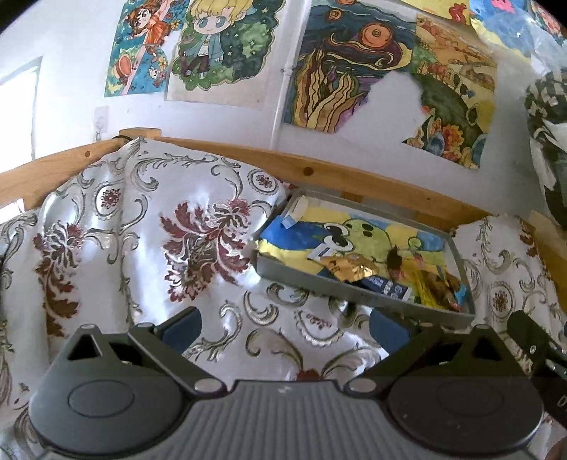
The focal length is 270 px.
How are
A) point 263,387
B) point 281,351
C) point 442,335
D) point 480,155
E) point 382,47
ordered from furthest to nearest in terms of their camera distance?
point 480,155 → point 382,47 → point 281,351 → point 442,335 → point 263,387

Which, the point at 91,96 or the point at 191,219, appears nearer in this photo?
the point at 191,219

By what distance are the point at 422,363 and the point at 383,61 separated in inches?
25.23

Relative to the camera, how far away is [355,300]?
1.180ft

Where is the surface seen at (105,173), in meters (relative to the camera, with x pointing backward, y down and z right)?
(-0.351, -0.120, -0.301)

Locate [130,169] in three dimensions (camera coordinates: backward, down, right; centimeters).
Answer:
(-35.7, -12.4, -25.1)

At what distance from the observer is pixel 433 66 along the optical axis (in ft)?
1.469

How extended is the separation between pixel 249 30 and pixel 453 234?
0.668 meters

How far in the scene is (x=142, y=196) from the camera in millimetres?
339

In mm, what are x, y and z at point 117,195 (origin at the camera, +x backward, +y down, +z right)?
(-340, -78, -260)

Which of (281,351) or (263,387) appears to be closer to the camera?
(263,387)

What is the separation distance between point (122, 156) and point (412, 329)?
50.3 cm

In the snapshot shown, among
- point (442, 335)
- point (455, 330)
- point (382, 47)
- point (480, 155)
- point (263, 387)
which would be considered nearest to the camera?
point (263, 387)

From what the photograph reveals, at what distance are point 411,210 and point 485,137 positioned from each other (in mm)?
318

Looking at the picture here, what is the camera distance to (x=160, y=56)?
499mm

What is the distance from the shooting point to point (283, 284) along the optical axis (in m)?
0.389

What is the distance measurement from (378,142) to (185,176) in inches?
17.13

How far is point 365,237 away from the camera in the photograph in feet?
1.640

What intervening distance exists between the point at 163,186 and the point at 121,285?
173 mm

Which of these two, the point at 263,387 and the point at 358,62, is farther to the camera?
the point at 358,62

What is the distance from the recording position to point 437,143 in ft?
1.766

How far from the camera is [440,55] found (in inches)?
16.99

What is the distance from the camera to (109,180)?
347 mm
